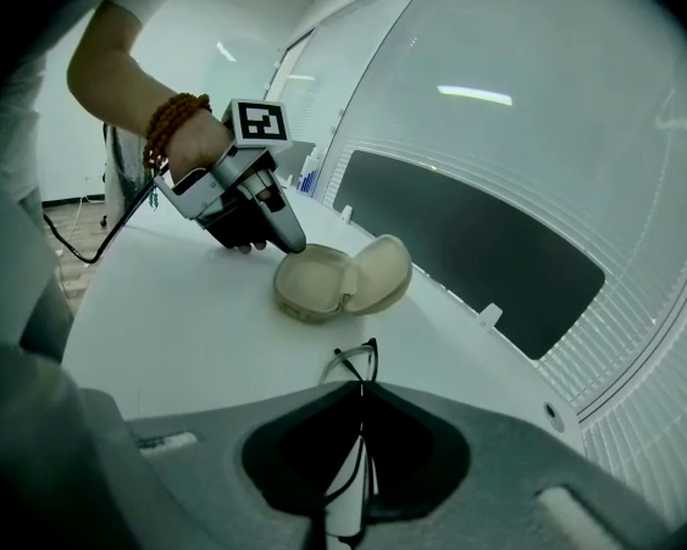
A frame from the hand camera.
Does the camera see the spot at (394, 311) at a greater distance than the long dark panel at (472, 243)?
no
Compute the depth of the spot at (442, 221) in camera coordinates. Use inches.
15.2 in
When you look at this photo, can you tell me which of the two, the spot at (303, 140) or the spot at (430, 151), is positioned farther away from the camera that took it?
the spot at (303, 140)
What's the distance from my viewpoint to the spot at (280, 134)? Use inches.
6.8 in
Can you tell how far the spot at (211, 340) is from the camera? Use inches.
5.2 in
